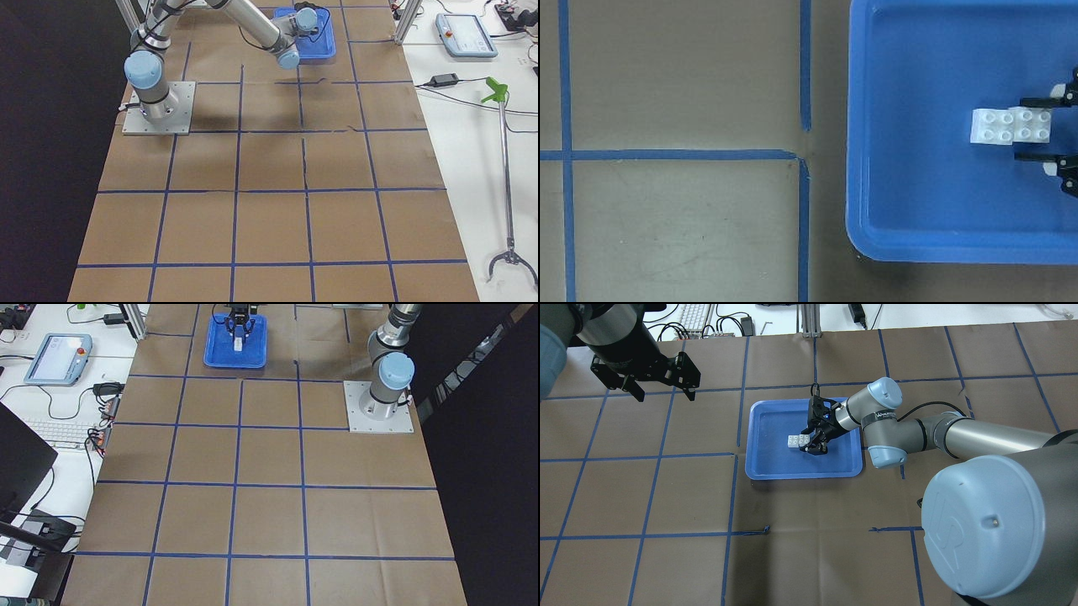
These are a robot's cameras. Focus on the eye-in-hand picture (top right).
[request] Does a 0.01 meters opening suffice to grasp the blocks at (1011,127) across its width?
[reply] No.
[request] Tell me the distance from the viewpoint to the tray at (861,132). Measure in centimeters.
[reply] 47.1 centimeters.
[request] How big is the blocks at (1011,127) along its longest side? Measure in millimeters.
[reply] 68 millimeters.
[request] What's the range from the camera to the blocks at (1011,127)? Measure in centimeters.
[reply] 47.2 centimeters.
